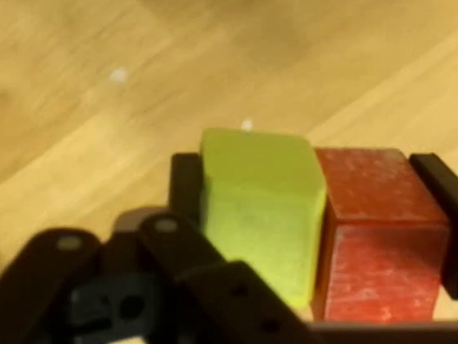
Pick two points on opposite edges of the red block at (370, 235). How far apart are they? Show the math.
True span ≈ 2.9 cm
Edge pixels: (323, 234), (448, 237)
Span in pixels = √((448 - 323)² + (237 - 234)²) = 125 px
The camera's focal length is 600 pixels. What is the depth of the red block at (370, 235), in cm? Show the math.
Depth = focal length · true span / span in pixels = 600 · 2.9 / 125 = 13.9 cm
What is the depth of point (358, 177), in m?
0.152
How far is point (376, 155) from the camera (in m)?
0.163
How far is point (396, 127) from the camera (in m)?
0.325
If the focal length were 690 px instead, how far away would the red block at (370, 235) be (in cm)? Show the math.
Depth = focal length · true span / span in pixels = 690 · 2.9 / 125 = 16.0 cm
